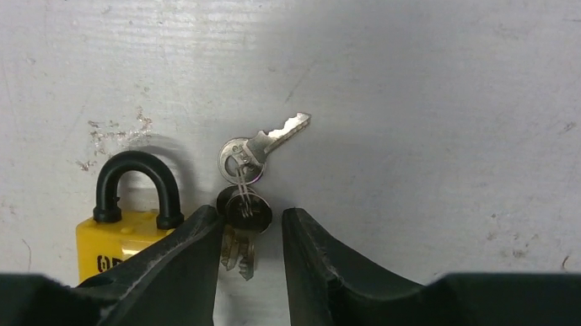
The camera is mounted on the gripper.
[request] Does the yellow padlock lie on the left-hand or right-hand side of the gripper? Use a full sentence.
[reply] Aligning the TCP with the yellow padlock requires a shift to the left.
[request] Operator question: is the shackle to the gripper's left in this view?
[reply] Yes
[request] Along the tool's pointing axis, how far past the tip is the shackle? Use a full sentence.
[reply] Ignoring sideways offset, the shackle is ahead of the fingertips along the gripper's axis by 9 mm.
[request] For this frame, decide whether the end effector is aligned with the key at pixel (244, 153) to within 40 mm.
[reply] Yes
